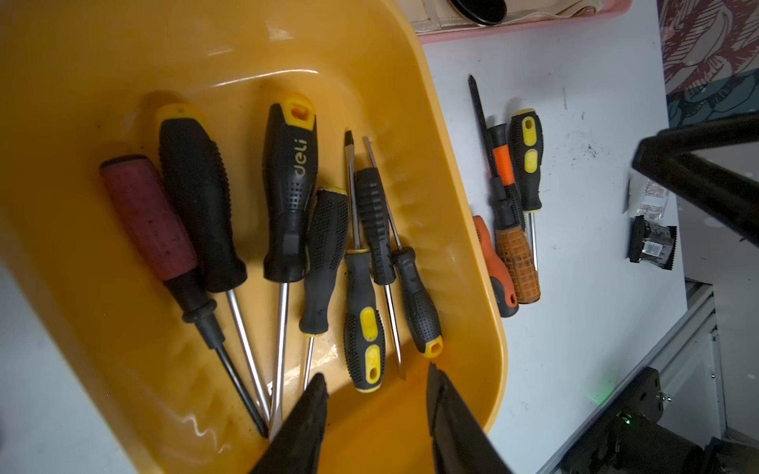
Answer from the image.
### quick one: does the black-and-yellow handle move right or left to get to the box at (x=246, y=49)?
Left

### In the photo, compared with the box at (x=246, y=49), is the black-and-yellow handle down or up?
Down

